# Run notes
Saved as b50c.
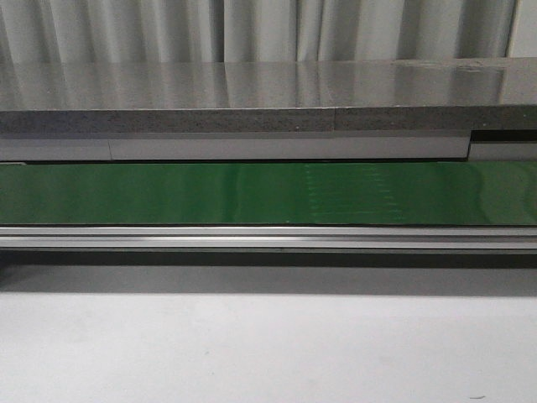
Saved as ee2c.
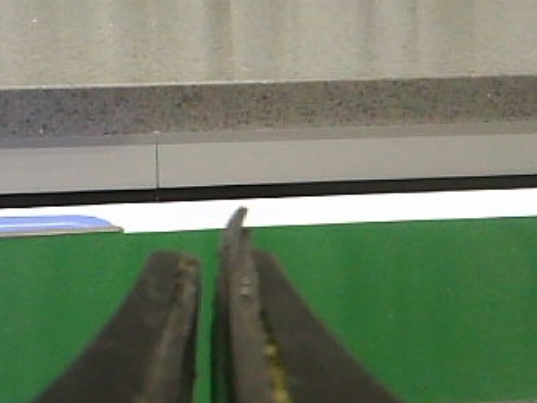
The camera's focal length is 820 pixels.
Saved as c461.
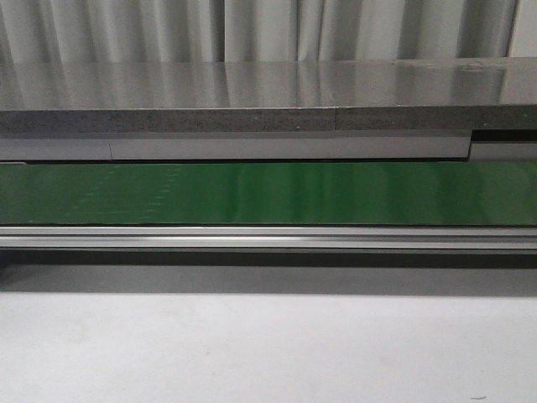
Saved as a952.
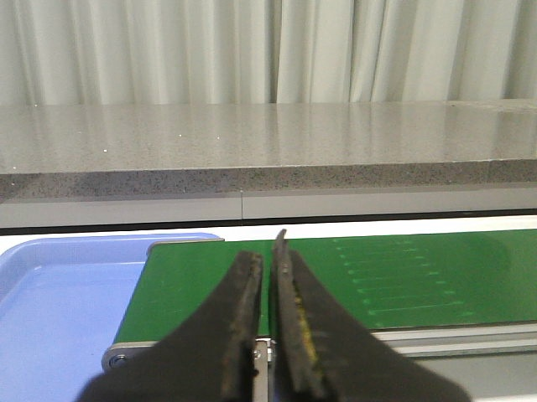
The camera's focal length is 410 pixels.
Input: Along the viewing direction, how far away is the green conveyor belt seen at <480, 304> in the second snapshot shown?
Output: 0.386 meters
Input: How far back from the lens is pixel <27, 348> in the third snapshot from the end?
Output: 0.348 meters
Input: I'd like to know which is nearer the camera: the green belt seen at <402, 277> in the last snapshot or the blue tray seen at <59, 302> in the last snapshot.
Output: the green belt
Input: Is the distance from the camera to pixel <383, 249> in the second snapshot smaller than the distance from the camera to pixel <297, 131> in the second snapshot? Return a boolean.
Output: true
